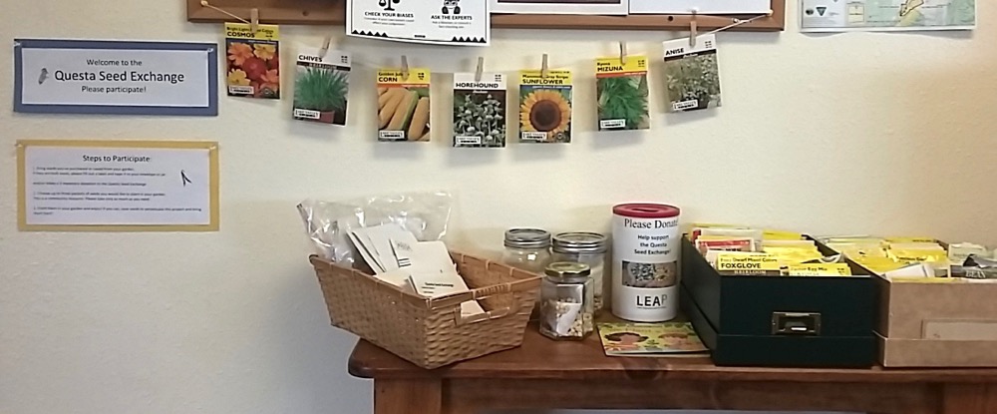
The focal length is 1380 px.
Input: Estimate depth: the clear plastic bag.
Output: 1.98 metres
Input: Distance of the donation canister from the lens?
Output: 1.95 metres
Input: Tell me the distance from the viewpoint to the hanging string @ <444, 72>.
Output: 2.02 metres
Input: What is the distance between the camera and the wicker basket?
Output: 1.72 metres
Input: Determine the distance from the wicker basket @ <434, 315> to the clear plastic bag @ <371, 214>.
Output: 0.31 metres
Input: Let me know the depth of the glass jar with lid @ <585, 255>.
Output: 1.95 metres
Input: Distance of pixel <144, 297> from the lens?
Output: 2.06 metres
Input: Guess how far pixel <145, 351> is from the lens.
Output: 2.07 metres
